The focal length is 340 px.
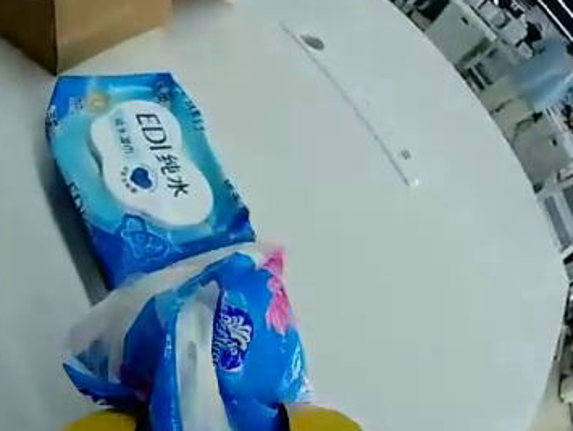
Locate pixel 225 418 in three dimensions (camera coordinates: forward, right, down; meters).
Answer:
(0.074, -0.014, 0.051)

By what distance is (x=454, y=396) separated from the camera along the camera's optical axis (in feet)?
0.996

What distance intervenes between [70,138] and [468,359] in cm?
44.6

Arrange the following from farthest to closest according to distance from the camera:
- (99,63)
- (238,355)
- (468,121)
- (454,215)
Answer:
1. (468,121)
2. (454,215)
3. (99,63)
4. (238,355)

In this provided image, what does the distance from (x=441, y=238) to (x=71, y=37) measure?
1.460ft

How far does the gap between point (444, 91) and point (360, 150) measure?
425 millimetres

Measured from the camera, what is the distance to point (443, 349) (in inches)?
12.60

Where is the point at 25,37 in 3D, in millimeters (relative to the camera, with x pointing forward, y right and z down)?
(226, -236, -187)

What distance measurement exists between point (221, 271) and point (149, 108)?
188 mm

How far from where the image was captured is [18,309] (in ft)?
0.525

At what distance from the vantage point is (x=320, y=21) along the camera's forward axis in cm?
52.2

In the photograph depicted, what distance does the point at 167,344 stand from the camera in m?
0.073

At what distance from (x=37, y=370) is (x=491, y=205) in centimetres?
64.2

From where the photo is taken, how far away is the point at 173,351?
73 millimetres

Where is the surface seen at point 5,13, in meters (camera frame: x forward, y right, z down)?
(0.211, -0.260, -0.222)

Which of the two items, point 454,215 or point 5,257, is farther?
point 454,215

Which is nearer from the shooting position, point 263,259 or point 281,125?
point 263,259

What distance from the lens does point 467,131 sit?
0.609 meters

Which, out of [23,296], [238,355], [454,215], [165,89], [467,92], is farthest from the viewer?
[467,92]

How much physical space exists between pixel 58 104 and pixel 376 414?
35.1cm

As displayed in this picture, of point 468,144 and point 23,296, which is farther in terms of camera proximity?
point 468,144

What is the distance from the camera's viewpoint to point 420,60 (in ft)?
2.207

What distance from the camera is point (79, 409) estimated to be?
0.153 metres
